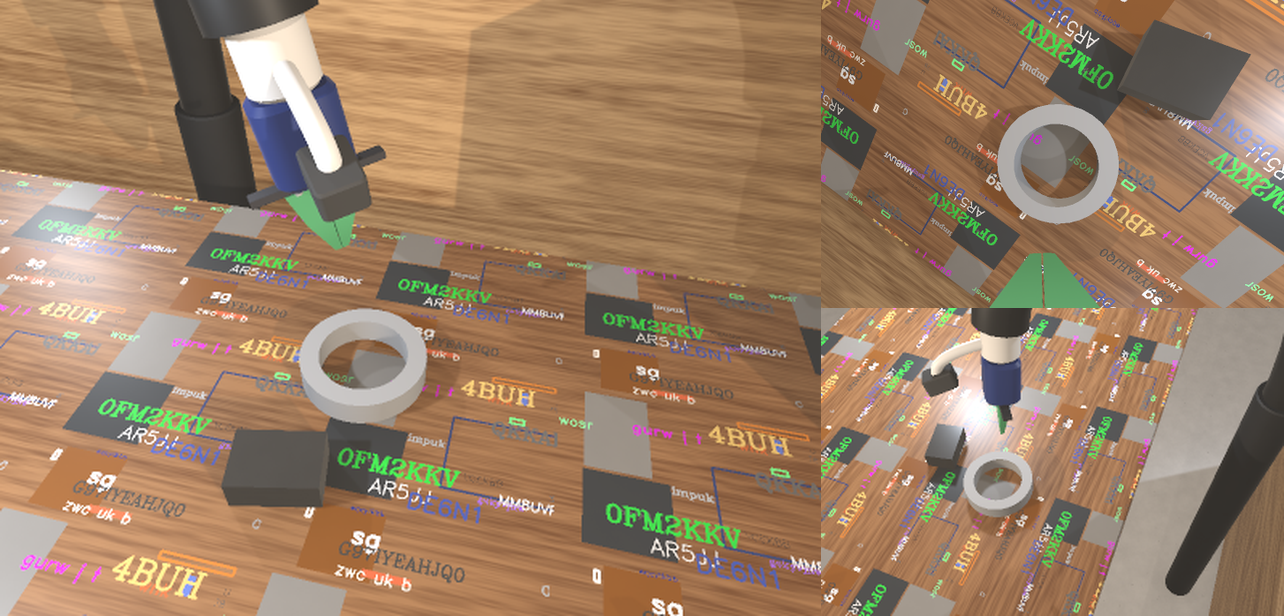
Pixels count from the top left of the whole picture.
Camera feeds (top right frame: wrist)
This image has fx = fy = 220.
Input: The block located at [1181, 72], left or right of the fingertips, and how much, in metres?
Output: 0.102 m to the right
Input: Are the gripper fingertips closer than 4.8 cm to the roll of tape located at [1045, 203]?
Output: No
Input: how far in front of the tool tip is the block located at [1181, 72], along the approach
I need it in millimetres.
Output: 93 mm
